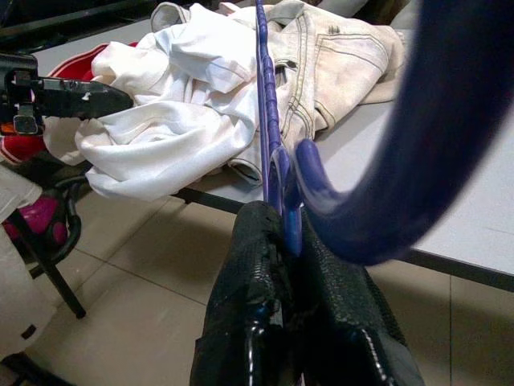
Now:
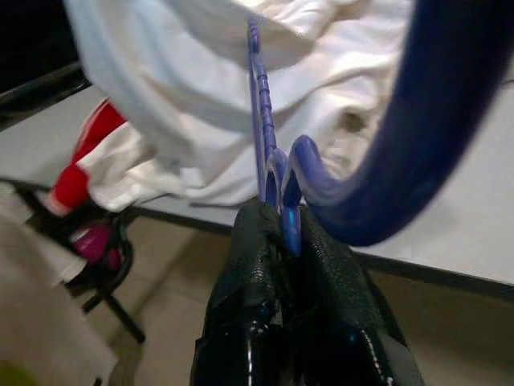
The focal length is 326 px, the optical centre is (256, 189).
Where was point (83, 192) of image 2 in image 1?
[38, 146]
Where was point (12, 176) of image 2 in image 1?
out of view
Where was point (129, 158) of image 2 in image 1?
hidden
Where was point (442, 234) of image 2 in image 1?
hidden
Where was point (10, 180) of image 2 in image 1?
out of view
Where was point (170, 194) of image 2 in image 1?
hidden
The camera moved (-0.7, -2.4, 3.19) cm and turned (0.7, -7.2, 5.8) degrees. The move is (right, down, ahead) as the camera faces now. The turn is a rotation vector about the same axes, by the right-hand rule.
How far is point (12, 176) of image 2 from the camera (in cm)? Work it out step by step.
Same point in image 1: out of view, so can't triangulate
Estimated depth ≈ 44.4 cm
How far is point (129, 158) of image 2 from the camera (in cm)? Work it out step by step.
Same point in image 1: hidden, so can't triangulate
Estimated depth ≈ 33.7 cm
